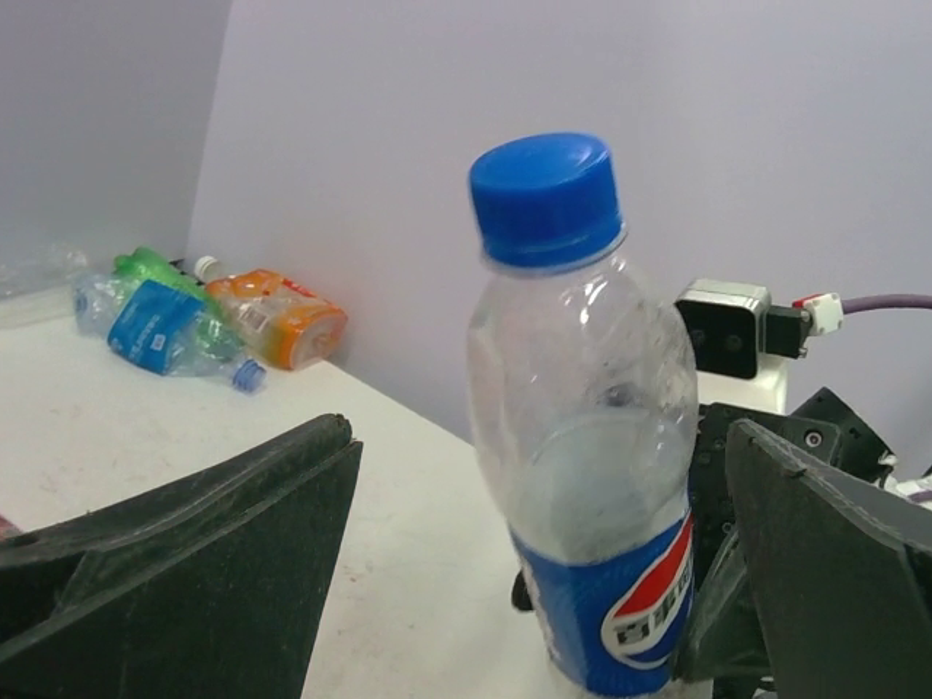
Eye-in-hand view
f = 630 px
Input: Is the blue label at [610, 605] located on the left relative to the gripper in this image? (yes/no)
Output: no
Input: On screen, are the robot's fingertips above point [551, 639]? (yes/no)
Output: yes
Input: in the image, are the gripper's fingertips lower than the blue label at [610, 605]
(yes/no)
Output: no
